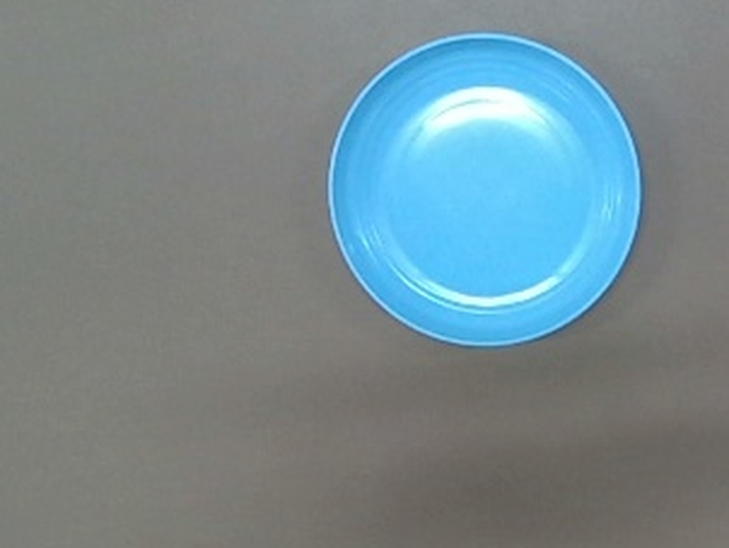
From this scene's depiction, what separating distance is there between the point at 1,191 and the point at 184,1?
0.179 meters

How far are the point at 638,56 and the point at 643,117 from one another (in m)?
0.038

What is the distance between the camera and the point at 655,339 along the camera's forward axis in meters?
0.609

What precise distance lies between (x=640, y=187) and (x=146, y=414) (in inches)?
14.68

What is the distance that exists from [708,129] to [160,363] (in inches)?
15.82

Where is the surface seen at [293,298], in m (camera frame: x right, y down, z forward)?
(-0.045, 0.017, 0.649)

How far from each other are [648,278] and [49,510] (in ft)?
1.487

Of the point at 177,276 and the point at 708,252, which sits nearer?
the point at 708,252

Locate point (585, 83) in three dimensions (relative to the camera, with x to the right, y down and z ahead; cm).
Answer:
(13.7, -11.8, 56.9)

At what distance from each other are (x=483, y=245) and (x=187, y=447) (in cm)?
25.4

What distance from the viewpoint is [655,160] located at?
59.0cm

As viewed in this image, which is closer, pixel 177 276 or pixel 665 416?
pixel 665 416

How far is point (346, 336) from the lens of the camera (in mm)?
648

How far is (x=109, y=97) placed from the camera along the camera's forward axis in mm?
648

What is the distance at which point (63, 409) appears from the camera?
2.271 ft

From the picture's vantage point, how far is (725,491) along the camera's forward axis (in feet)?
2.025

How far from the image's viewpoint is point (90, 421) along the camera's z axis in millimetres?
690

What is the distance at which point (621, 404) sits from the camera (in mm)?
621

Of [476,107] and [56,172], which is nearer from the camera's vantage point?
[476,107]

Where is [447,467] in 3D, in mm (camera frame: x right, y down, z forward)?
(59, 135, 650)

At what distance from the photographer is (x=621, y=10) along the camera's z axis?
579 millimetres
